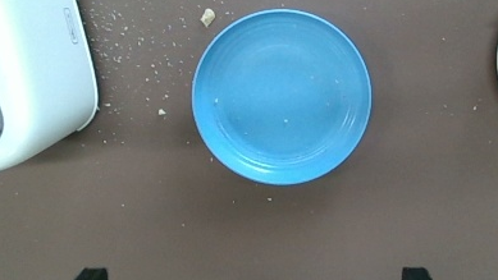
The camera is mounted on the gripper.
I need the gripper to get closer to the blue plate seen at (282, 91). In the image, should it go down or up? Answer: Up
If we drive the gripper forward 190 mm, do the fingertips stop short of the point where they'd be even with the blue plate seen at (282, 91)? Answer yes or no. Answer: Yes
